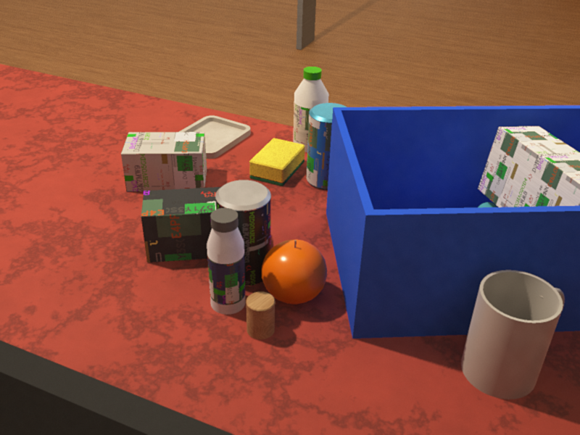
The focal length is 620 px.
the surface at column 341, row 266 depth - 785 mm
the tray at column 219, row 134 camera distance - 1131 mm
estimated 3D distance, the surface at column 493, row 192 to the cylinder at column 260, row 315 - 370 mm
